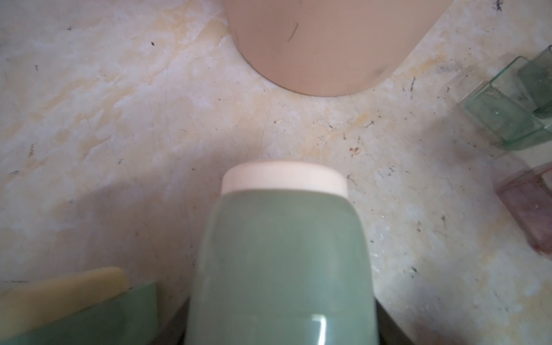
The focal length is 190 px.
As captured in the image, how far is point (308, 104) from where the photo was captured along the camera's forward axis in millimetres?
180

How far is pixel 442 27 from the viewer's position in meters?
0.22

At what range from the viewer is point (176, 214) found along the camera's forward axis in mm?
147

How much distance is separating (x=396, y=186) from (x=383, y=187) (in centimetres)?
1.2

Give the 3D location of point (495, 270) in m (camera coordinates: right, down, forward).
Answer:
(0.163, 0.071, 0.146)

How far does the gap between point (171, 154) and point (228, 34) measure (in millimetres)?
130

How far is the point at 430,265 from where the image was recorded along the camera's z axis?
0.14m

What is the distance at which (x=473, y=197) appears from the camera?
0.16 metres

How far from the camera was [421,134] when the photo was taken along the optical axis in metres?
0.18

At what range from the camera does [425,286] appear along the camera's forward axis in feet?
0.46

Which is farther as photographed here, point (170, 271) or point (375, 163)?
point (375, 163)

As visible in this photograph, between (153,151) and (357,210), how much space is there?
0.17 metres

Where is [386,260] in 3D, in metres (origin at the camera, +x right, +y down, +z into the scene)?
(0.080, 0.063, 0.144)

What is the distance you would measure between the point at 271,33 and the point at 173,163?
119 mm

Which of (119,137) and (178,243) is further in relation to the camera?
(119,137)

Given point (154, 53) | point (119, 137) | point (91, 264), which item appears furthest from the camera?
point (154, 53)

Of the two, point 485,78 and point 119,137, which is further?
point 485,78

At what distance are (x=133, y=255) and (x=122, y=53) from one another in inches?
6.92

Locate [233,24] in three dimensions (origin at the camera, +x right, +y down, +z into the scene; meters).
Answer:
(-0.040, -0.119, 0.168)

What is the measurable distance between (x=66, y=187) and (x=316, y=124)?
0.20 metres

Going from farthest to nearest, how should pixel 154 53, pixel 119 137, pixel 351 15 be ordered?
pixel 154 53 → pixel 119 137 → pixel 351 15

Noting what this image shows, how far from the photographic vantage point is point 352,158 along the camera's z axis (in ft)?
0.55

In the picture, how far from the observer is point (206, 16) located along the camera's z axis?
0.20m
